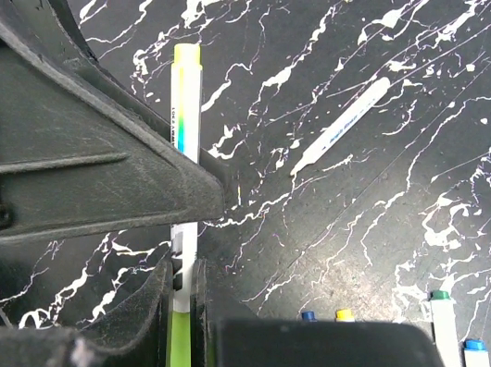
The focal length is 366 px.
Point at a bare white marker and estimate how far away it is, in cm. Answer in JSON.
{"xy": [344, 125], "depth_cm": 30.9}
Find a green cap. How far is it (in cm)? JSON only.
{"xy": [179, 351], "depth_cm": 15.2}
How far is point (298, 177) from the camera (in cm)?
31.1
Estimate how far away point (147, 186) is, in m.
0.117
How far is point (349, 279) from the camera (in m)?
0.284
